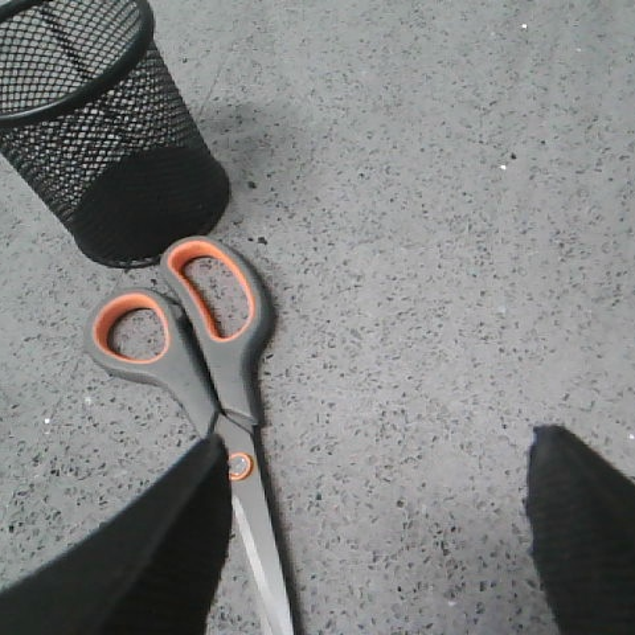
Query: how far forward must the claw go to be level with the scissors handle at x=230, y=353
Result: 15 cm
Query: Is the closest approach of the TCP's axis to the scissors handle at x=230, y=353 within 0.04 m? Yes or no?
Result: no
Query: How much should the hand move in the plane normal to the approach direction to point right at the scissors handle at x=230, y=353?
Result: 6 cm left; 4 cm down
